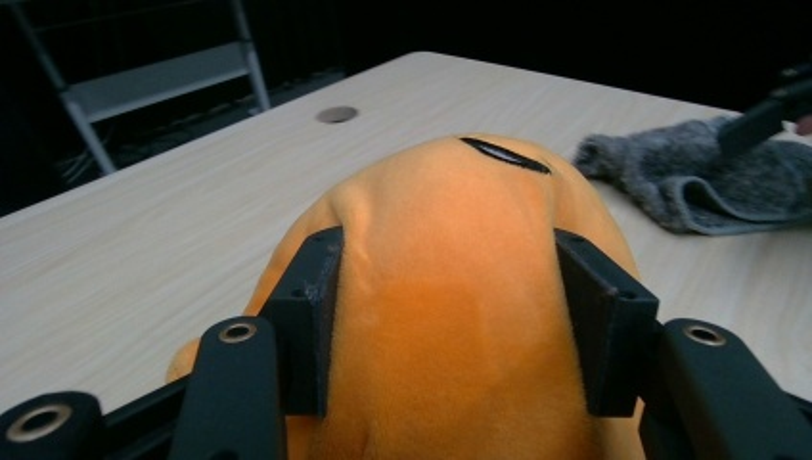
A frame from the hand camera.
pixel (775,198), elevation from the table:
1.6 centimeters.
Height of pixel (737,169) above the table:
2.8 centimeters.
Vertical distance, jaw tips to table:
12.1 centimeters.
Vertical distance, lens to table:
19.9 centimeters.
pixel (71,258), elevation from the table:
0.0 centimeters.
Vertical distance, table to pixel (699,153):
3.5 centimeters.
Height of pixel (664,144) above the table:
3.9 centimeters.
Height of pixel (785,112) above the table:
7.7 centimeters.
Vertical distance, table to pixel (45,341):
0.0 centimeters.
